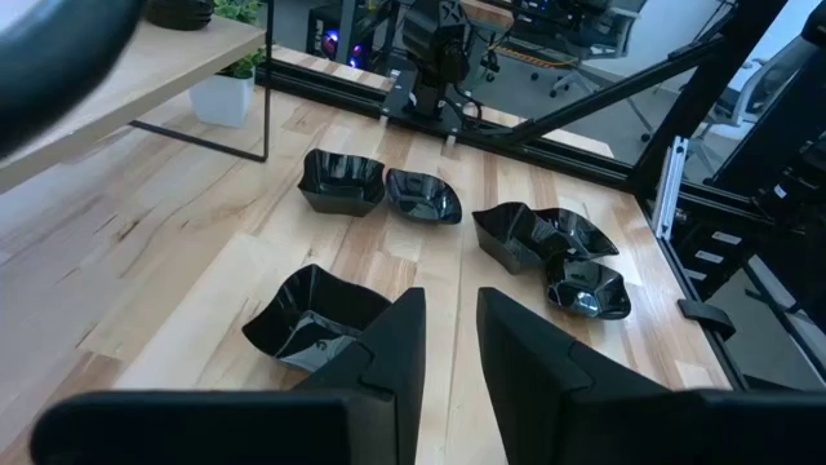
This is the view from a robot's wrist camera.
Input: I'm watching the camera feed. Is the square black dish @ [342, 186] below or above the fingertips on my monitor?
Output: Above
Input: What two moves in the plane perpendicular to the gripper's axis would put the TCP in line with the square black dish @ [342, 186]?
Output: Left by 9.7 centimetres; down by 5.7 centimetres
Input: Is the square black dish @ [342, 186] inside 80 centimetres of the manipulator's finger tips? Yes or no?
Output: Yes
